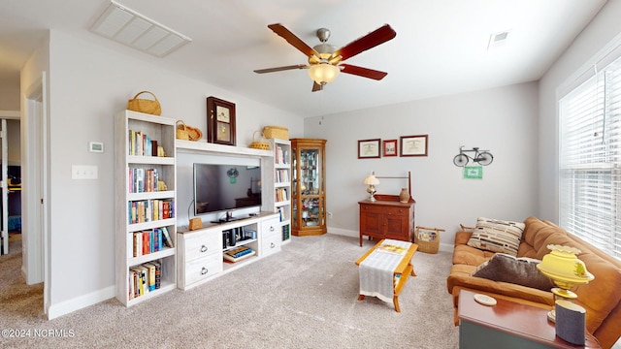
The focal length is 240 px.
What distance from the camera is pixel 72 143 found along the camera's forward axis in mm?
2191

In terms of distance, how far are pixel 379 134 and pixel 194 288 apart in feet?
12.1

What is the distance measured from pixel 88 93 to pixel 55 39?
458 millimetres

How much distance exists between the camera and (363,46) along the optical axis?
171 centimetres

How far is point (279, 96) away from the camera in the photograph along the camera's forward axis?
388cm

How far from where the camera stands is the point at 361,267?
2.31 metres

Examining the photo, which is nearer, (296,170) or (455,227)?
(455,227)

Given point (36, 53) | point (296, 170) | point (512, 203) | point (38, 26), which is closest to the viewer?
point (38, 26)

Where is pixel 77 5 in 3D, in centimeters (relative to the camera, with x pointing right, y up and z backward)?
(-168, 122, -175)

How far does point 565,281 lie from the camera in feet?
3.53

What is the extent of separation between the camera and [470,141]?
3719 mm

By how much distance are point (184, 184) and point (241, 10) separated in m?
2.14

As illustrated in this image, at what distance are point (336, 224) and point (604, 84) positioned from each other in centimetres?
392

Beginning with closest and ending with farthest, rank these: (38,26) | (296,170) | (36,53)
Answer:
1. (38,26)
2. (36,53)
3. (296,170)

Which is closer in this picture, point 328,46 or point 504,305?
point 504,305

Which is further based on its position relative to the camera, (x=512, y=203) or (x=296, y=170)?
(x=296, y=170)

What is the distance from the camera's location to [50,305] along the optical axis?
2064mm

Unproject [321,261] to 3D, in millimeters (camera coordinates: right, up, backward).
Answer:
(155, -1205, -3379)

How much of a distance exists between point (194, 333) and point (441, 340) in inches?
73.3

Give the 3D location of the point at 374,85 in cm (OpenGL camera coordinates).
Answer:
(89, 124, -340)

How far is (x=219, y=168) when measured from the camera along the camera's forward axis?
315 cm

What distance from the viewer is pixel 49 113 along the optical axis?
2088 mm

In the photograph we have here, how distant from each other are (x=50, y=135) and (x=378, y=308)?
10.7 feet
